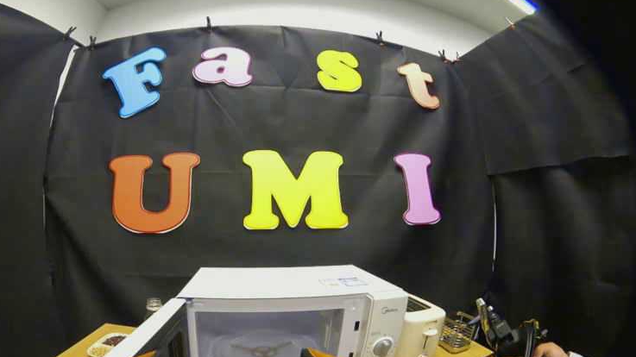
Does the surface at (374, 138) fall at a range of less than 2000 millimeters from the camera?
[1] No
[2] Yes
[2] Yes
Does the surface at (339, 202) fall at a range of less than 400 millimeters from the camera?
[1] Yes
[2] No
[2] No
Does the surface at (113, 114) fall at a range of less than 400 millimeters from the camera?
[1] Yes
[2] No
[2] No
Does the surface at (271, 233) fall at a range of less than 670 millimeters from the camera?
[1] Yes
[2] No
[2] No
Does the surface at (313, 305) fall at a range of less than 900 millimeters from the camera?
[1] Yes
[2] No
[1] Yes
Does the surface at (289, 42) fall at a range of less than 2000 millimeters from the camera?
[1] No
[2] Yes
[2] Yes
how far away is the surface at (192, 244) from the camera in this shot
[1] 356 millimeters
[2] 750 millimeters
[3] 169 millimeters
[2] 750 millimeters
